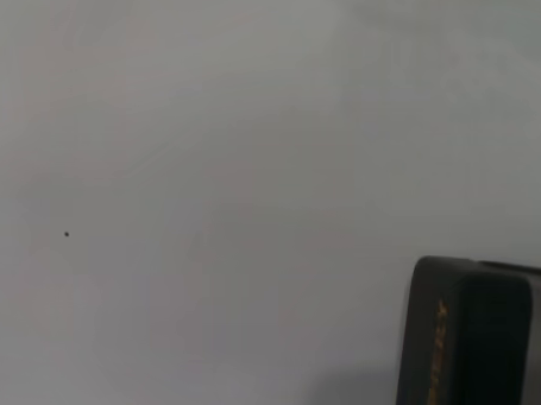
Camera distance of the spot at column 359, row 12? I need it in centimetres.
27.7 centimetres
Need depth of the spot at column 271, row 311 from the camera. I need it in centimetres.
28.5 centimetres
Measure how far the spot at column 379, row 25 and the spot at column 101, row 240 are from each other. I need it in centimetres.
15.1 centimetres
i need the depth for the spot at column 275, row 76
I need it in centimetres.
29.1 centimetres
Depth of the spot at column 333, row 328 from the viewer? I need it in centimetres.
27.4 centimetres
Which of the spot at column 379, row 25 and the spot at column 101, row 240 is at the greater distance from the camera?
The spot at column 101, row 240
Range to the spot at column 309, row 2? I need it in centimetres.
28.7 centimetres
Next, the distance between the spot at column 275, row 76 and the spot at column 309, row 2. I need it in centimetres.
3.2 centimetres
